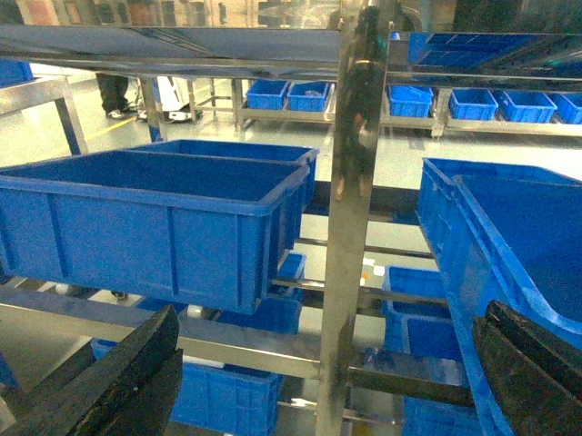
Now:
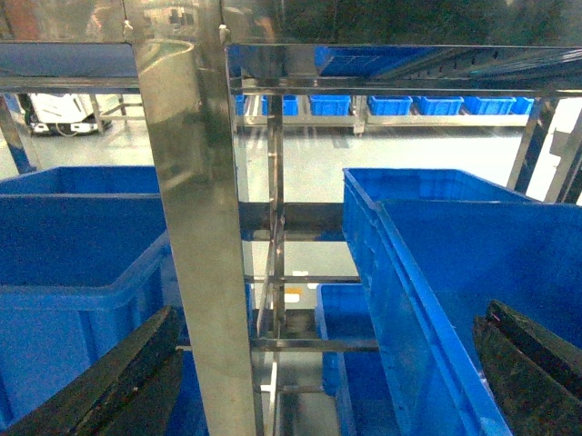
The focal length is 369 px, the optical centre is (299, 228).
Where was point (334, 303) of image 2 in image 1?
[400, 285]
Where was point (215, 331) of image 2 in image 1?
[347, 215]
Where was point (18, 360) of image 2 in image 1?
[189, 249]
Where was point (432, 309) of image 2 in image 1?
[496, 239]
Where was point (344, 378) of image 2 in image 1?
[407, 338]
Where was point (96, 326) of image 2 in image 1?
[245, 230]
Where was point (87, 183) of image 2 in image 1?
[200, 154]
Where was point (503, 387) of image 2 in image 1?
on the gripper
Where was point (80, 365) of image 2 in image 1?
[229, 259]
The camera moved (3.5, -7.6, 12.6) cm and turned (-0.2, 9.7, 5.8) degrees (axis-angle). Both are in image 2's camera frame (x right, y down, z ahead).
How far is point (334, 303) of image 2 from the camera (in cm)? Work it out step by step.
Same point in image 1: (400, 285)
Lens distortion: small
Corrected for the turn = (400, 285) rotated by (0.2, -9.7, -5.8) degrees = (340, 275)
Parallax in y = 275 - 303 = -28 px
Pixels from centre = 275 - 228 = 47 px
Depth = (focal length · move down - pixels from centre · move ahead) / parallax = (369 · (-7.6) - 47 · 12.6) / (-28) = (-2804.4 - 592.2) / (-28) = -3396.6 / (-28) = 121.3 cm
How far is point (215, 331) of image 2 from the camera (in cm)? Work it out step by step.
Same point in image 1: (347, 215)
Lens distortion: small
Corrected for the turn = (347, 215) rotated by (0.2, -9.7, -5.8) degrees = (283, 212)
Parallax in y = 212 - 331 = -119 px
Pixels from centre = 212 - 228 = -16 px
Depth = (focal length · move down - pixels from centre · move ahead) / parallax = (369 · (-7.6) - (-16) · 12.6) / (-119) = (-2804.4 - (-201.6)) / (-119) = -2602.8 / (-119) = 21.9 cm
